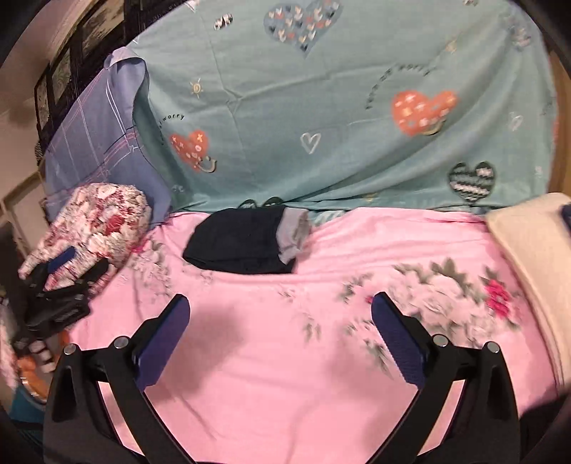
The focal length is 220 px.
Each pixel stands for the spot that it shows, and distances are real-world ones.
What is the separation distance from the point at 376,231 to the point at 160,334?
0.400 m

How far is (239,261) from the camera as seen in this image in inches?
15.81

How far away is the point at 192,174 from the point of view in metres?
0.634

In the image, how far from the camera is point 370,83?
13.60 inches

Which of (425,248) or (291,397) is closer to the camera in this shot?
(291,397)

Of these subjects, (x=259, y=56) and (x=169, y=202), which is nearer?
(x=259, y=56)

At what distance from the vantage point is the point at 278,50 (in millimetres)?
355

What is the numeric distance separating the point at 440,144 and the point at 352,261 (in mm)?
338

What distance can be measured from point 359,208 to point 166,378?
49.3 centimetres

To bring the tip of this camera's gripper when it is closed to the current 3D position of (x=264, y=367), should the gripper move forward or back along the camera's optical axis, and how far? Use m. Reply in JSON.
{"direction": "forward", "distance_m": 0.131}

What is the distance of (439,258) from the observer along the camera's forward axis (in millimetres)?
320

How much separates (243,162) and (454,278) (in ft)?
1.761

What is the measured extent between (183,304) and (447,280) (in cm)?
37.8

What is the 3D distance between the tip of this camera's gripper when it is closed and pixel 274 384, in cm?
19.3

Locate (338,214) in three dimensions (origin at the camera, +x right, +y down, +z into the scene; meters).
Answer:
(0.120, -0.041, 0.463)

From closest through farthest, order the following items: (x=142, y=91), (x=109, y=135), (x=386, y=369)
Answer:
(x=386, y=369) < (x=142, y=91) < (x=109, y=135)

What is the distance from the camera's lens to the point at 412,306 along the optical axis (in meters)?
0.276

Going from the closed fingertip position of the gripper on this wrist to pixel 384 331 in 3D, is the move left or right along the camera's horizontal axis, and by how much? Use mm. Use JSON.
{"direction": "right", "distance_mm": 49}

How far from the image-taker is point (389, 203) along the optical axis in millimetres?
450

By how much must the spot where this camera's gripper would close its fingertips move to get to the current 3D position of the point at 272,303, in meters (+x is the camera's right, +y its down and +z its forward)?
(-0.017, 0.078, 0.220)

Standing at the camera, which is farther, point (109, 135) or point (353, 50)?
point (109, 135)

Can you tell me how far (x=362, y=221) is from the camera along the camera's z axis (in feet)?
1.400

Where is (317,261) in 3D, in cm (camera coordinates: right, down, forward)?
(6.0, 5.0, 38.2)

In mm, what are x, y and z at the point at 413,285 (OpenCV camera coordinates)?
(211, 84, 302)

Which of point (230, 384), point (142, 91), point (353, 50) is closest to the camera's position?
point (230, 384)

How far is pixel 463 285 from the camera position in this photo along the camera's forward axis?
0.268 m

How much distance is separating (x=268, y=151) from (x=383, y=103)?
0.288 m
